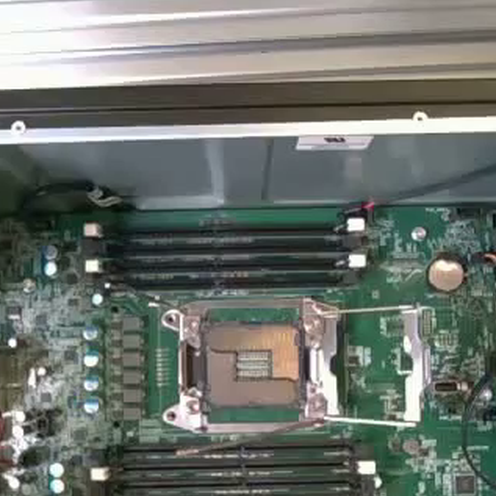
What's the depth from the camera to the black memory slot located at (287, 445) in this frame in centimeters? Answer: 35 centimeters, roughly.
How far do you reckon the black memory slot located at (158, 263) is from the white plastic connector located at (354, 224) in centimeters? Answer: It's about 11 centimeters.
